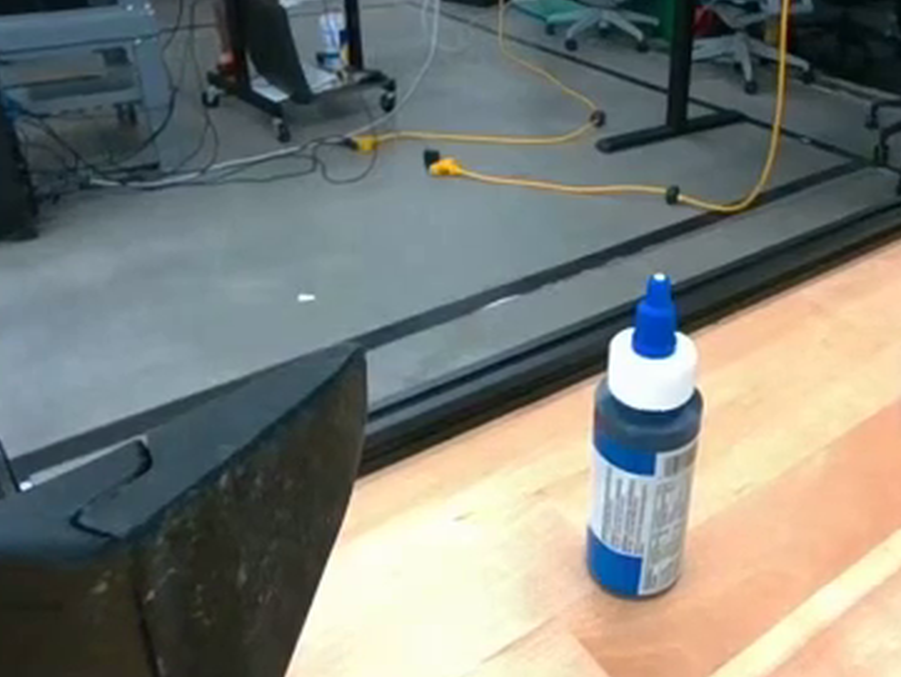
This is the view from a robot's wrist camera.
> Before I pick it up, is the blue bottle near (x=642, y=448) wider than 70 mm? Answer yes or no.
no
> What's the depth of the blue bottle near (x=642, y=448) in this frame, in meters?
Around 0.247 m.
